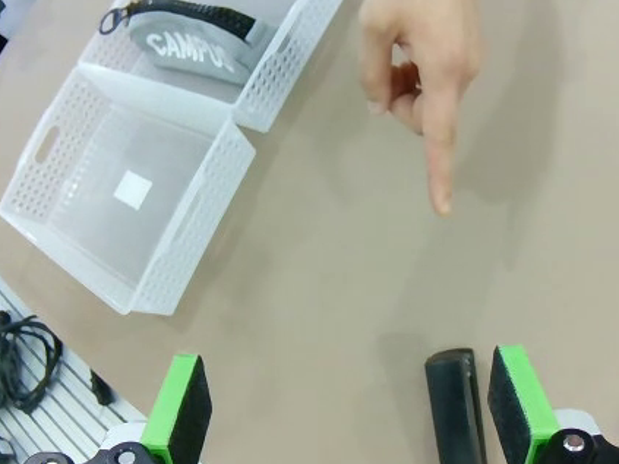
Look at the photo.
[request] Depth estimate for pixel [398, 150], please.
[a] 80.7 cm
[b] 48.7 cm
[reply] b
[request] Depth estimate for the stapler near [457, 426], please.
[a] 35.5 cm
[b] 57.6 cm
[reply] a
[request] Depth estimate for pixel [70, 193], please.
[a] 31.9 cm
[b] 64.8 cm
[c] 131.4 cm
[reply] b
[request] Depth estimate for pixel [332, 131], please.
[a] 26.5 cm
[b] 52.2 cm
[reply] b
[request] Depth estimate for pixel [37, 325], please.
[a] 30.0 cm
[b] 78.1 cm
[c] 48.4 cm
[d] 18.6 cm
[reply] b
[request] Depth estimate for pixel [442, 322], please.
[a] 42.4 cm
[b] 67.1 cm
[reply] a
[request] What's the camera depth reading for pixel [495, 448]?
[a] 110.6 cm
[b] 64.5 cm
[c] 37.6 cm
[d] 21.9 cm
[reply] c
